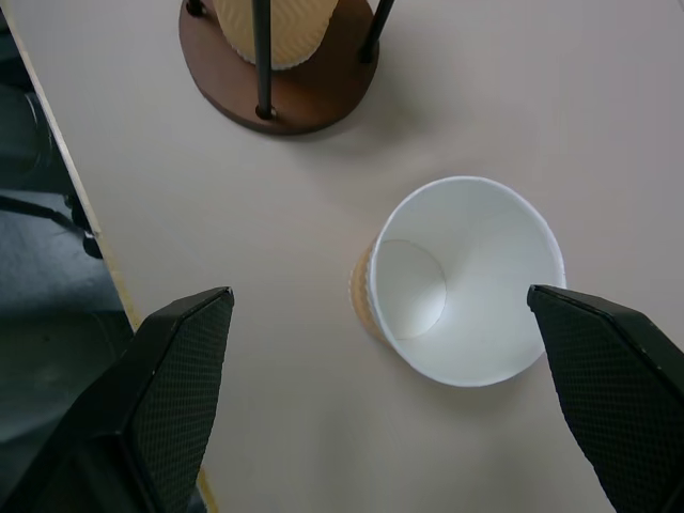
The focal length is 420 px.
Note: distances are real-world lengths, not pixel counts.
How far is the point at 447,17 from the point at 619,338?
0.246 meters

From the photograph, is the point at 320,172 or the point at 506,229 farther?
the point at 320,172

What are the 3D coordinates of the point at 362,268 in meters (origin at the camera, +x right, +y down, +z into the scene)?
(0.012, 0.005, 0.210)

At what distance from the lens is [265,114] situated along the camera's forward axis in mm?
215

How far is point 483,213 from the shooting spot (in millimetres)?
174

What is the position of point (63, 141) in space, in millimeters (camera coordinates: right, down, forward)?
(-137, -58, 208)

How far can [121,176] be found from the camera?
0.696ft

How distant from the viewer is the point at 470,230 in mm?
191

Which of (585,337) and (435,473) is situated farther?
(435,473)

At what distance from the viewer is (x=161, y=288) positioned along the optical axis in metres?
0.211

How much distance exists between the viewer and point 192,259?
21.6cm

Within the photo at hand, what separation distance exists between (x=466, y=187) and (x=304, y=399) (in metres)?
0.132

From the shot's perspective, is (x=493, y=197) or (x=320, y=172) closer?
(x=493, y=197)

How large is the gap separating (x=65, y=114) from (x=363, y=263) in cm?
16.7

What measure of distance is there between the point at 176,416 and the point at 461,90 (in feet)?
0.806

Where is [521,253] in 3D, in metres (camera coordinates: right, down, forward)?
(0.071, -0.002, 0.163)

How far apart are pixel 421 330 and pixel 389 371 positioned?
2.8 cm

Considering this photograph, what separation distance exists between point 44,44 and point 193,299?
20.4cm

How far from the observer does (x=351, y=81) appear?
0.231 m

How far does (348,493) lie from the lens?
0.215 m

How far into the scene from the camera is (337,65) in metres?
0.230

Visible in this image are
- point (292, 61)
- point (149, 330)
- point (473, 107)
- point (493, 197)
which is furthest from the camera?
point (473, 107)

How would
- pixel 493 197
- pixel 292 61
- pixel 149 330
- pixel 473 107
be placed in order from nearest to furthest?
1. pixel 149 330
2. pixel 493 197
3. pixel 292 61
4. pixel 473 107
